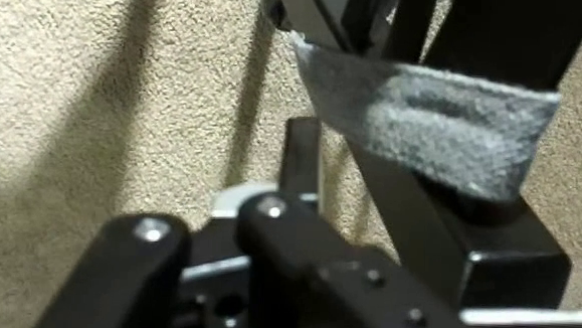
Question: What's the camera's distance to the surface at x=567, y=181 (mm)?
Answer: 1202

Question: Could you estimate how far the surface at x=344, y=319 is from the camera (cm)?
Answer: 9.1

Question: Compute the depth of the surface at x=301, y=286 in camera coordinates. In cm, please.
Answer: 10.1

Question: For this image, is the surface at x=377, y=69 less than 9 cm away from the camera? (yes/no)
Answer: No

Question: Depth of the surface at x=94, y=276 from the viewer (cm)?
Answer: 10.6

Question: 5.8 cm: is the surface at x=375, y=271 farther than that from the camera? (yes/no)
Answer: Yes

